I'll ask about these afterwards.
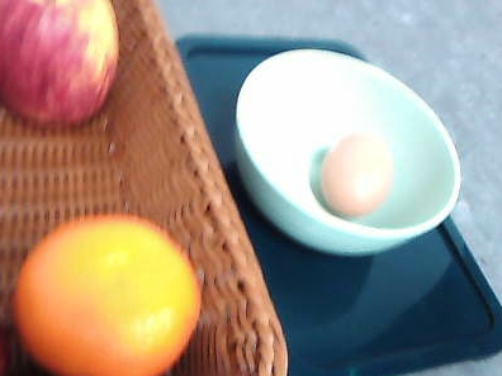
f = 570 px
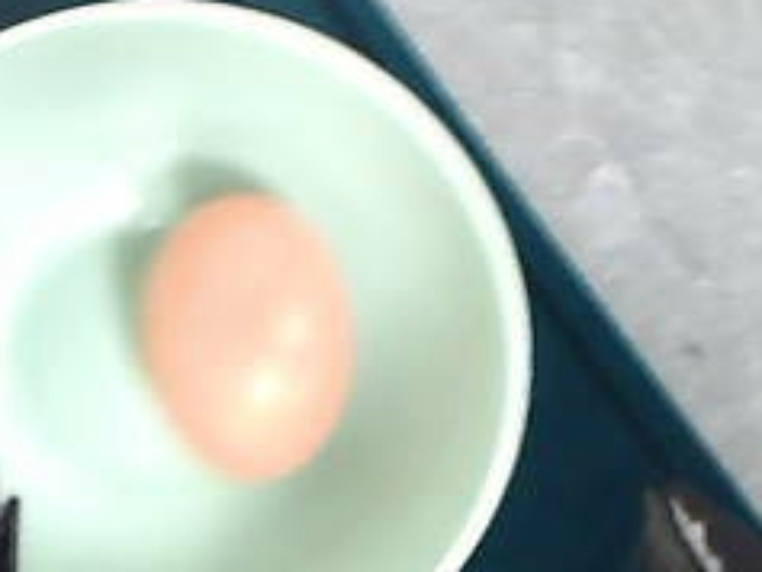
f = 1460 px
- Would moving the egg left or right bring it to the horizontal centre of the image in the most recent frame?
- right
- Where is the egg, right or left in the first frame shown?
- right
